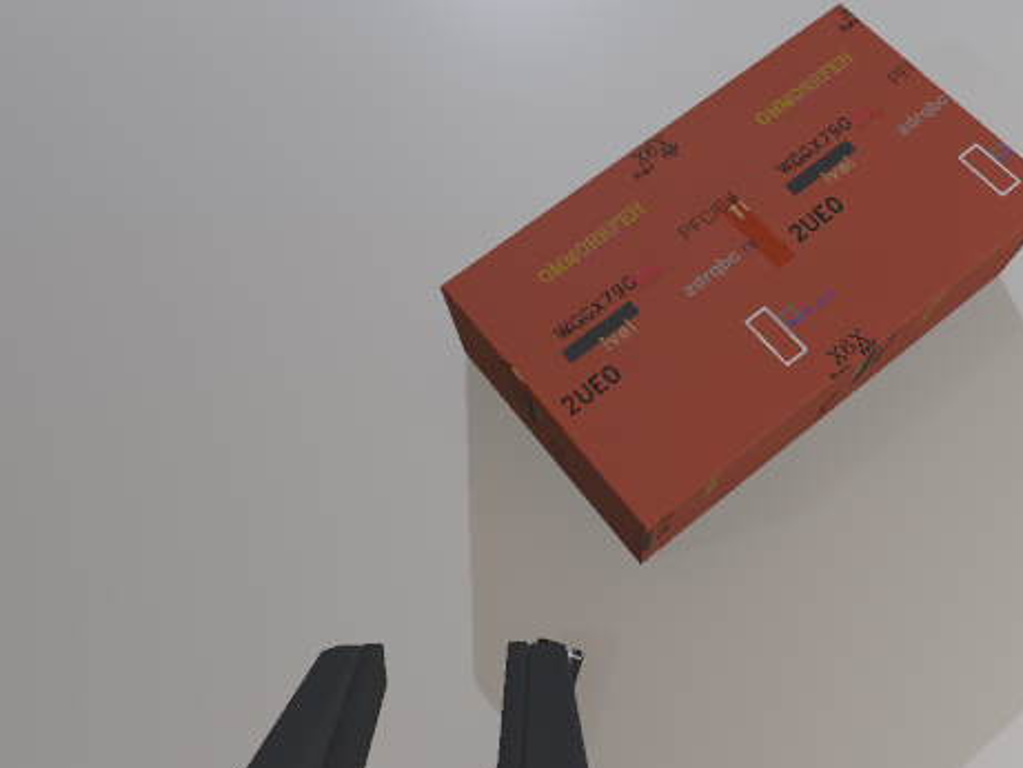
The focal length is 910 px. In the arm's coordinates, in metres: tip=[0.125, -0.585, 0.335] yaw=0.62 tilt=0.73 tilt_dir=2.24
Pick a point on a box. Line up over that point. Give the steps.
Box: at (744, 274)
Where the gripper would land if it went straight down: (575, 722)
Offset right in the image: about 0.066 m
Offset up in the image: about 0.151 m
Image right, in the arm's axes = (cos(yaw), sin(yaw)) = (cos(0.62), sin(0.62)) = (0.814, 0.581)
Image up, in the arm's axes = (-sin(yaw), cos(yaw)) = (-0.581, 0.814)
Move = offset right * image right + offset up * image up = 0.066 * (0.814, 0.581) + 0.151 * (-0.581, 0.814) = (-0.034, 0.161) m
Target = tip + move = (0.125, -0.585) + (-0.034, 0.161) = (0.091, -0.424) m
Distance to move = sqrt((-0.034)^2 + 0.161^2) = 0.165 m
Already lined up (within 0.02 m)? 0.165 >= 0.02, so no
